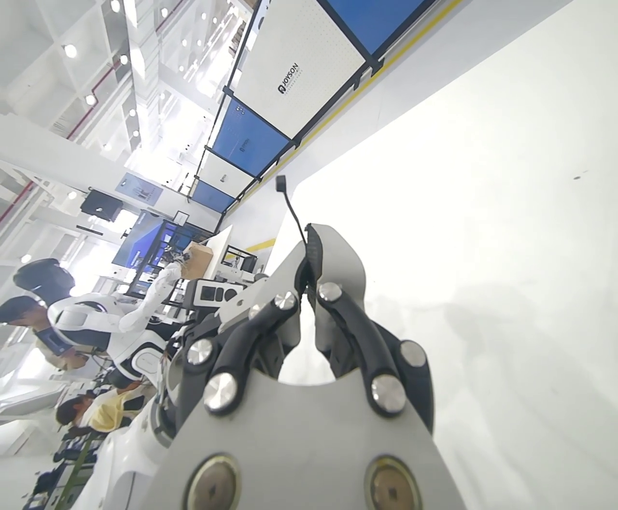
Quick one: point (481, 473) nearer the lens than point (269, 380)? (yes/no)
no
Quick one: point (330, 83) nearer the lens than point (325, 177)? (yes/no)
no
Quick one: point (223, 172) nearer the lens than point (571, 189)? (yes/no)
no
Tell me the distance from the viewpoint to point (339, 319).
Its depth is about 8.0 cm.
